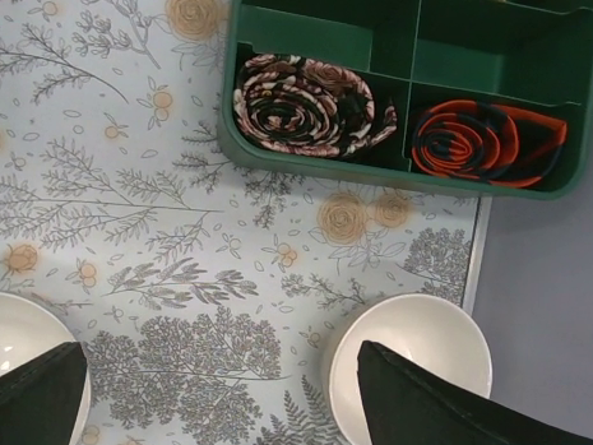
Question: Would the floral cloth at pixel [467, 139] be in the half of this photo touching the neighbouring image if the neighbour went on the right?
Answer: Yes

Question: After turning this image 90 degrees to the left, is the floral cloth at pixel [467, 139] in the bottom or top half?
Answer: Top

